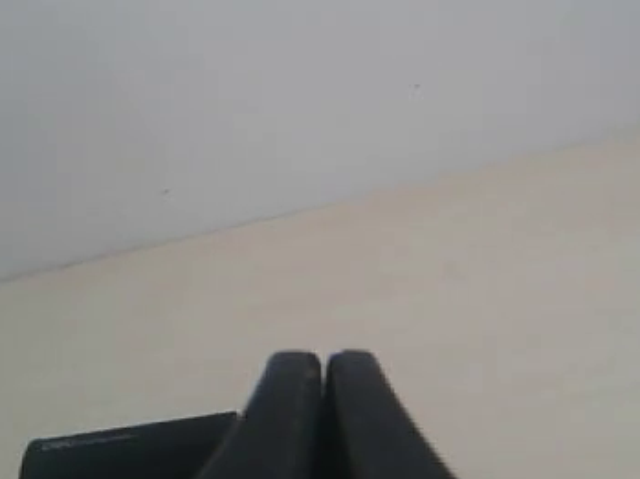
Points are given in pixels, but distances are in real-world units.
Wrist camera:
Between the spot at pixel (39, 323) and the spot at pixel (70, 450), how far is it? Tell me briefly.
roughly 28.2 cm
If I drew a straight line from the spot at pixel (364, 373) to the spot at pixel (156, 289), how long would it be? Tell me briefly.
Around 56.0 cm, point to point.
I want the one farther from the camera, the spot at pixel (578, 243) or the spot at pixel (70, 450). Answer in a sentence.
The spot at pixel (578, 243) is the more distant one.
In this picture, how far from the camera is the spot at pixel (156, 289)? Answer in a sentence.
It's roughly 65.7 cm from the lens.
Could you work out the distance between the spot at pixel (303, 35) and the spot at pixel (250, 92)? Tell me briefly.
About 5.9 cm.
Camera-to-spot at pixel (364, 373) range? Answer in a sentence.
I'd estimate 11.1 cm.
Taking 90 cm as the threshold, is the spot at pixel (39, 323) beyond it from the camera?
no
